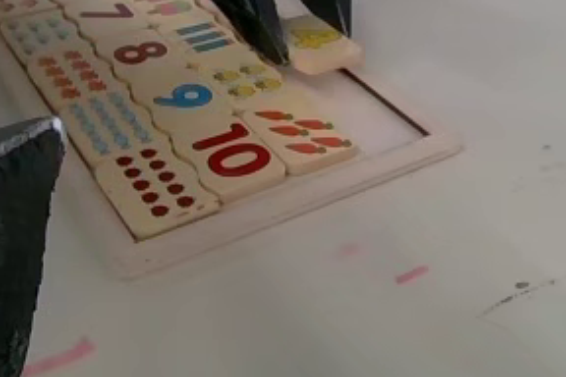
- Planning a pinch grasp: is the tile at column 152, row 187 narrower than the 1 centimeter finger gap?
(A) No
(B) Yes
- A
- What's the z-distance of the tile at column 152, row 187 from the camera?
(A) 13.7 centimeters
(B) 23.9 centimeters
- B
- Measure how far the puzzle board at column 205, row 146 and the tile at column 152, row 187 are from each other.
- 2.6 centimeters
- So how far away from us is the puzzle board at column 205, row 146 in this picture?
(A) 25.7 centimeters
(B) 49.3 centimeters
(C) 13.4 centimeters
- A
